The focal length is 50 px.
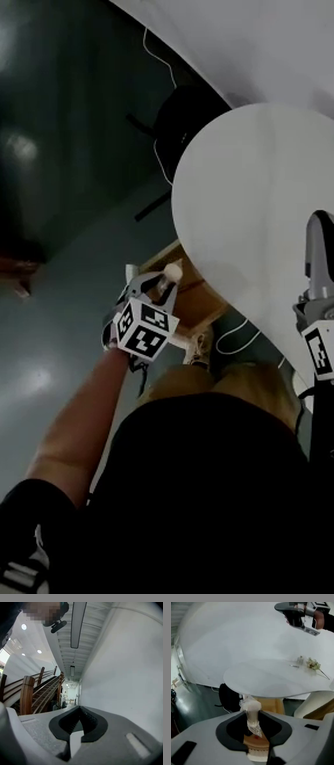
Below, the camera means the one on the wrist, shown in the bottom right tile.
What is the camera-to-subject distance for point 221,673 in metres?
0.943

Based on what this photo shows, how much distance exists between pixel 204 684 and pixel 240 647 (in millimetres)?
1654

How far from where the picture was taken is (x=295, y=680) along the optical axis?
0.220 meters

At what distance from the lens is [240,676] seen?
0.268 m

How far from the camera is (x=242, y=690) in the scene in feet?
0.589

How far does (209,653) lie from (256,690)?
1140 mm

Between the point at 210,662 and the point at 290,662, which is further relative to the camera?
the point at 210,662

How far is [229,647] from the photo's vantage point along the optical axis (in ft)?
2.096

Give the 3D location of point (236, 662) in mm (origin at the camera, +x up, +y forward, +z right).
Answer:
(315, 750, -239)

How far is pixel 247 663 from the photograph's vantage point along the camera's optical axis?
49.2 centimetres

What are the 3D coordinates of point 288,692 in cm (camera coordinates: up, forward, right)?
(-3.0, 15.7, 12.1)

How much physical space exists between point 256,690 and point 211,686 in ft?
5.606

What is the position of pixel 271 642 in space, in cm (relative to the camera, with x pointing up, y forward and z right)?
(47.0, 50.3, 20.9)

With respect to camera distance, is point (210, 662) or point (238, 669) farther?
point (210, 662)

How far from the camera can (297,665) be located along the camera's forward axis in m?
0.430

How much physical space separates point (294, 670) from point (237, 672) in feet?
1.270

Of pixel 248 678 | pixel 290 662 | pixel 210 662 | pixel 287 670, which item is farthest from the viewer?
pixel 210 662

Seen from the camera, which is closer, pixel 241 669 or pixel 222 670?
pixel 241 669

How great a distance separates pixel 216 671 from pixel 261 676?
3.448 ft

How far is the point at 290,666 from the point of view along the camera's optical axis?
39.3cm

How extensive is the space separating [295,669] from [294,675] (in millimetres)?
118

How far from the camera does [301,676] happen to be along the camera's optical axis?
0.822 feet

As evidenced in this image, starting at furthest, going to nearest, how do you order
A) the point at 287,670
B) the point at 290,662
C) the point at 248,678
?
the point at 290,662, the point at 287,670, the point at 248,678
